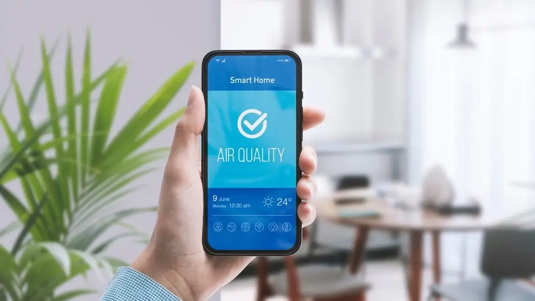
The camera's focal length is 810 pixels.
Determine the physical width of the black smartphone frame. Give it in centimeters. 7.1 cm
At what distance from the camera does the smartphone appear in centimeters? 58.2 cm
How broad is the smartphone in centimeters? 7.0 cm
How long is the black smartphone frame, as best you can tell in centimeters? 14.8 cm
